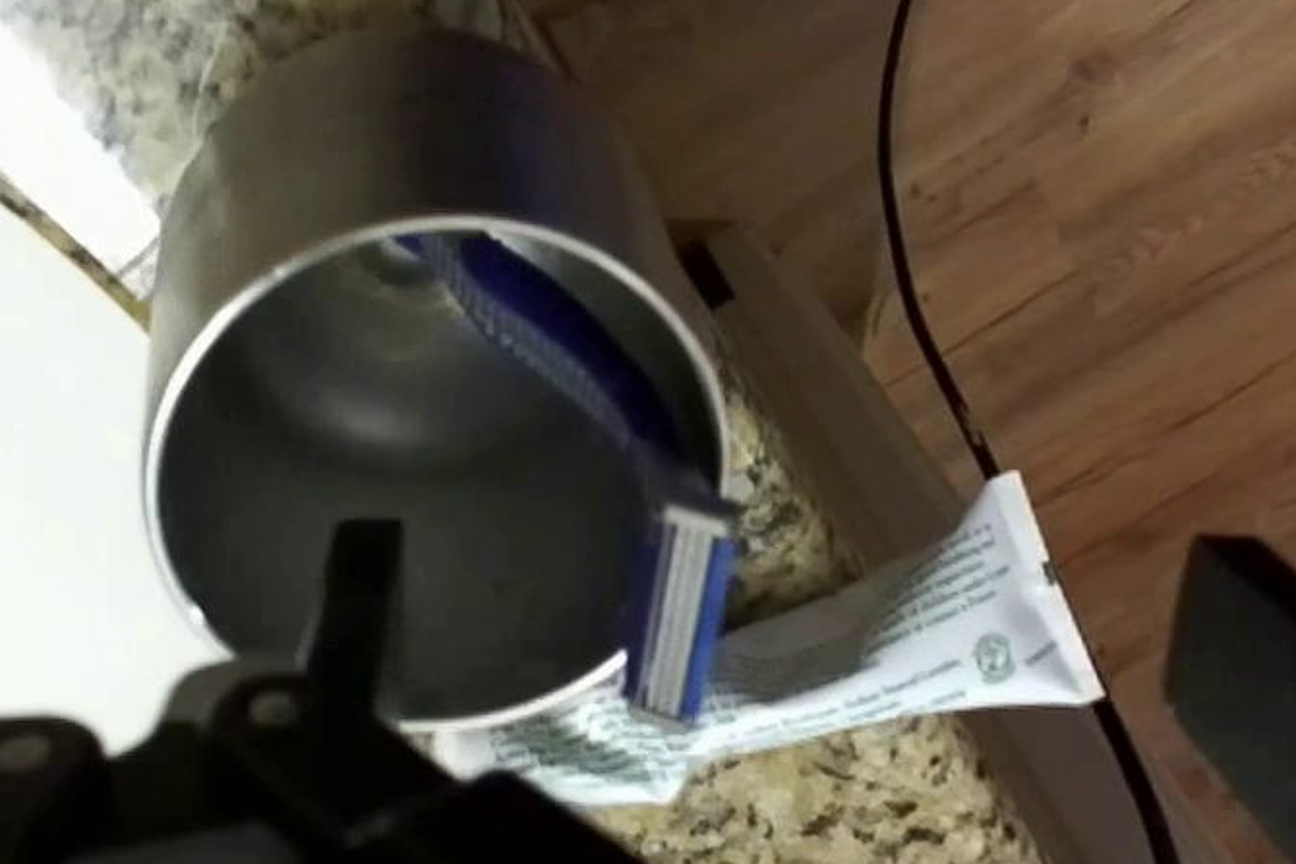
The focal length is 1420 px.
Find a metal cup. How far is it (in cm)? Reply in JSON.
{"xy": [337, 410], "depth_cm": 26.7}
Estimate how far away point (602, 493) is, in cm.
22.8
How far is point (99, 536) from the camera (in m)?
0.335
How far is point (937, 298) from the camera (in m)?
1.351
